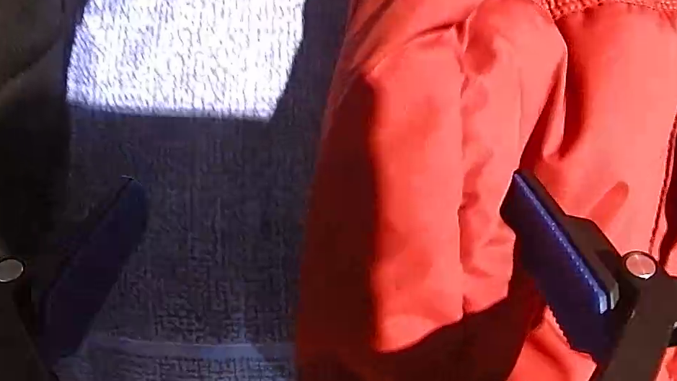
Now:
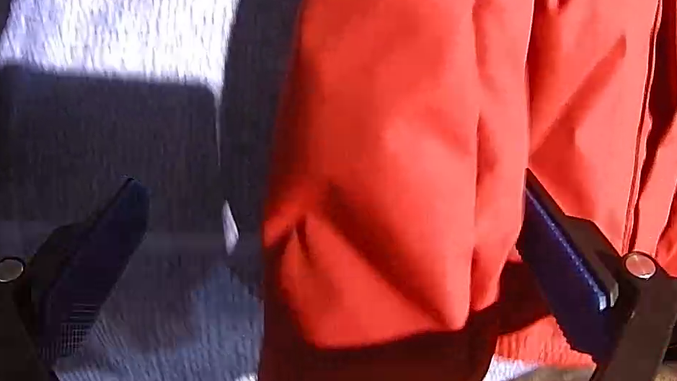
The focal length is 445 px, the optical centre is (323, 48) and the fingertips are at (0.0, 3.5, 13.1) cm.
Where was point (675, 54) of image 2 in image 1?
out of view
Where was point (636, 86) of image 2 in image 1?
[650, 200]
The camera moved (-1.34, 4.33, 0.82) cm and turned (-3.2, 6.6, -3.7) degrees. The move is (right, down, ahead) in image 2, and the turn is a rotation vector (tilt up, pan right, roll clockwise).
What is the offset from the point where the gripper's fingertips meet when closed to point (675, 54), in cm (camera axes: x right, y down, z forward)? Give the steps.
Same point in image 1: out of view, so can't triangulate
Depth by eye ≈ 14.8 cm
Right of the camera ≈ 15.2 cm
Down from the camera ≈ 0.3 cm
From the fingertips = (right, down, depth) - fingertips = (15.2, 0.3, 14.8) - (0.0, 3.5, 13.1) = (15.2, -3.2, 1.7) cm
Would the fingertips close on that exact spot? no
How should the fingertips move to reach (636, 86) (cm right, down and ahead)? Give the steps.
Same point in image 1: (650, 200)
Lens distortion: too large to triangulate
Depth by eye ≈ 13.6 cm
Right of the camera ≈ 11.7 cm
Down from the camera ≈ 1.5 cm
From the fingertips = (right, down, depth) - fingertips = (11.7, 1.5, 13.6) - (0.0, 3.5, 13.1) = (11.7, -2.0, 0.5) cm
Would the fingertips close on that exact spot? no
